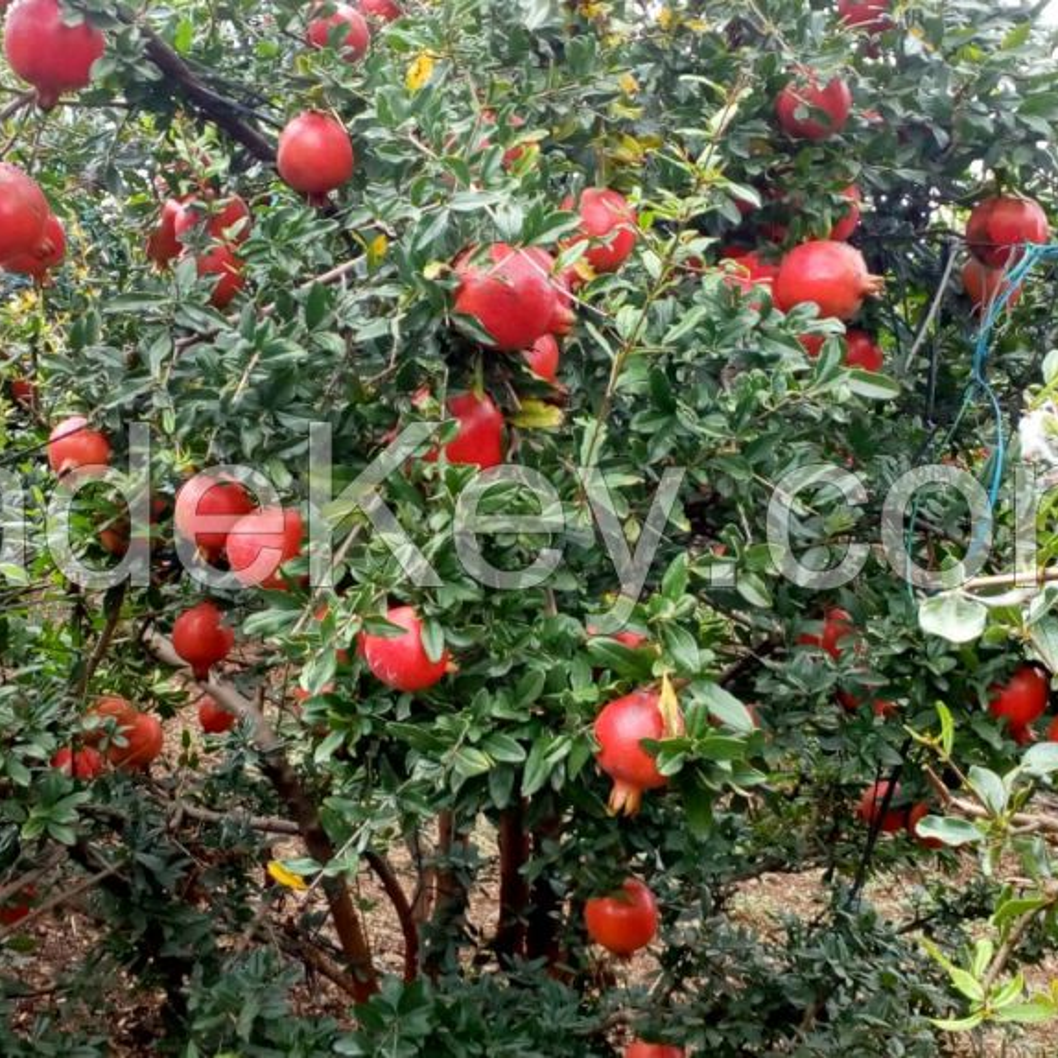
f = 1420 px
Q1. How long is it, the ripe pomegranate at (629,749)?
A. 28 mm
B. 15 mm
C. 96 mm
D. 52 mm
A1. C

Q2. Camera distance of the ripe pomegranate at (629,749)?
A. 1102 mm
B. 1635 mm
A2. A

